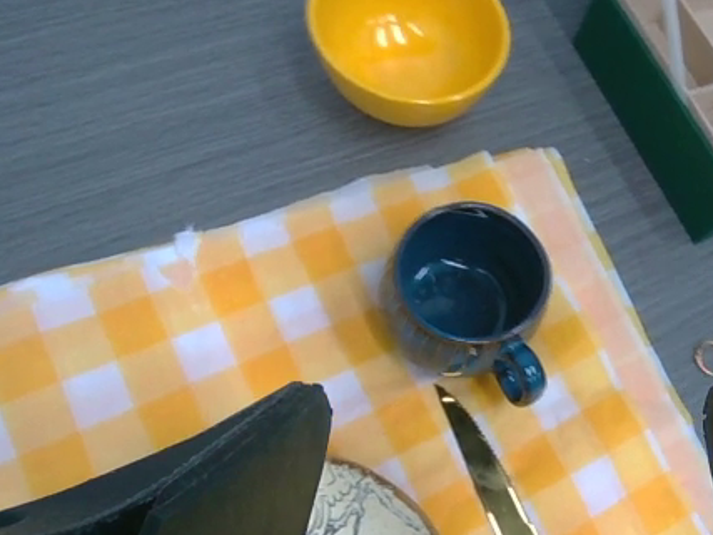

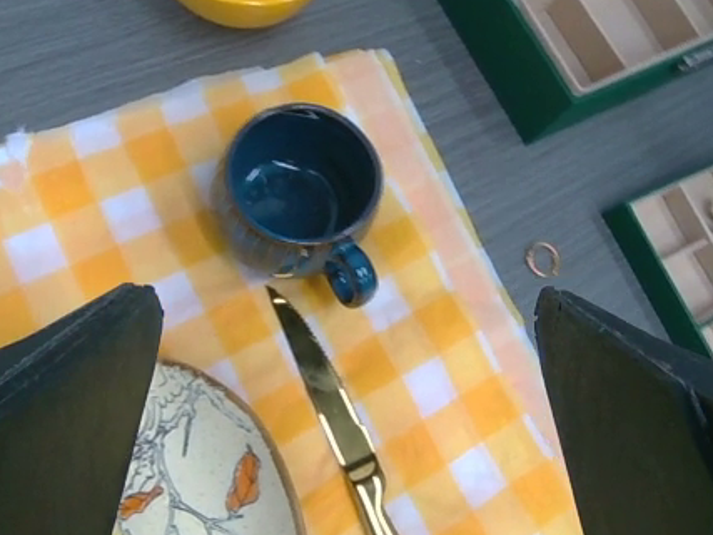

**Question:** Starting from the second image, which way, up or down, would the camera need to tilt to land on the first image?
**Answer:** Up

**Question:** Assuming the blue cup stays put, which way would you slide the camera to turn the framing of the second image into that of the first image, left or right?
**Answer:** Left

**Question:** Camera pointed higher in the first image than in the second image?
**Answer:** Yes

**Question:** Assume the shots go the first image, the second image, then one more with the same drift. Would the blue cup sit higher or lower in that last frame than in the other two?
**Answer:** Higher

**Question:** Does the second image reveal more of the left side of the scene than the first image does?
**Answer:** No

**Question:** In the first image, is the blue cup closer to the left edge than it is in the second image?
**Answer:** No

